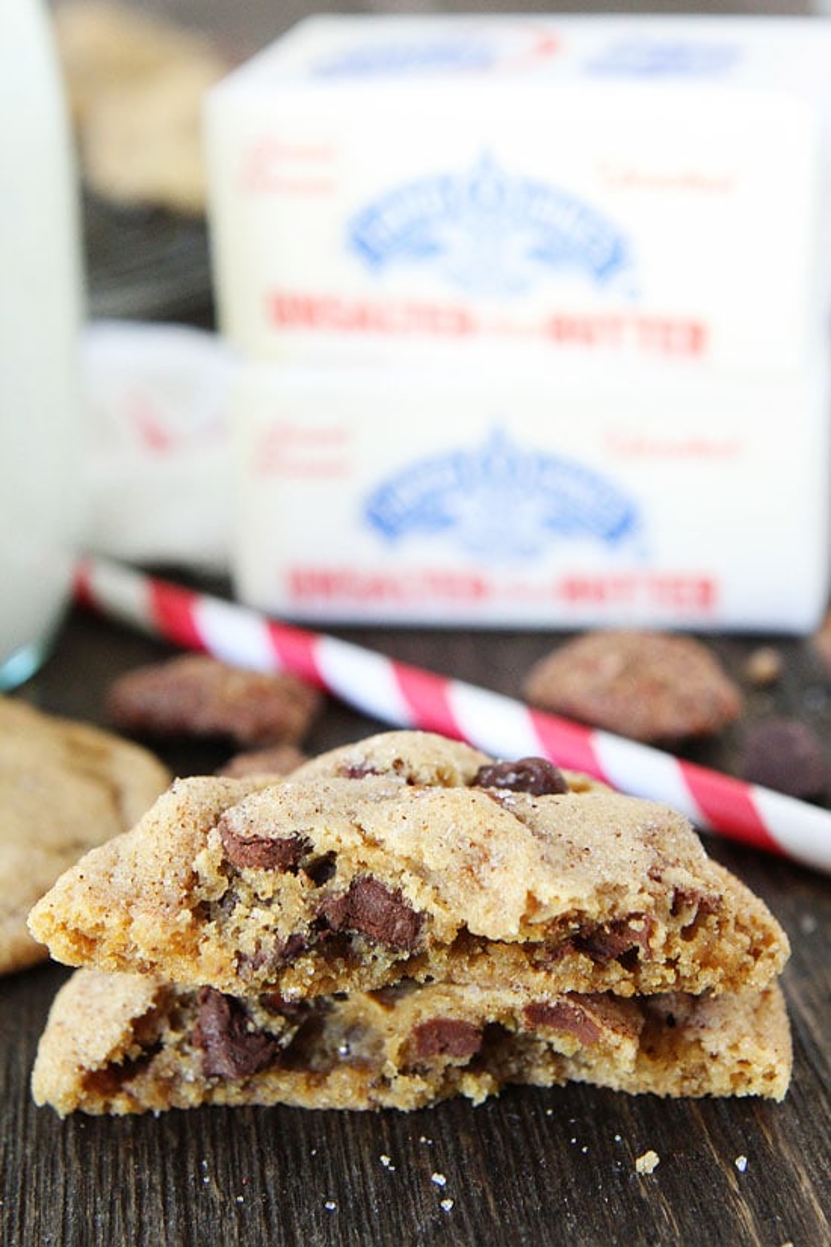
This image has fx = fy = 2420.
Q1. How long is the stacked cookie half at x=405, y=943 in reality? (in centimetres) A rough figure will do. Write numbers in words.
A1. eight centimetres

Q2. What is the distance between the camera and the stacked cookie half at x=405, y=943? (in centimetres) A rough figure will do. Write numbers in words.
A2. twenty-five centimetres

